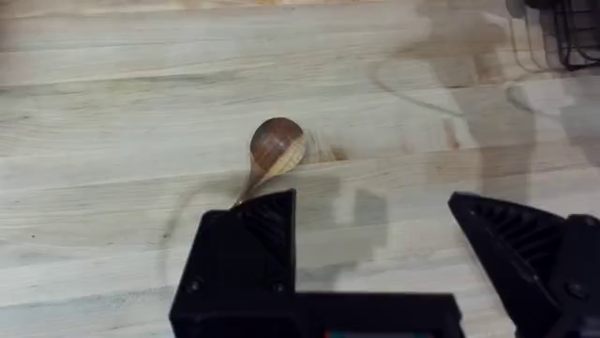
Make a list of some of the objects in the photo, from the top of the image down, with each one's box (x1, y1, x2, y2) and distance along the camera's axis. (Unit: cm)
1. black wire basket: [552, 0, 600, 70]; 51.8 cm
2. brown wooden spoon: [234, 117, 306, 206]; 44.4 cm

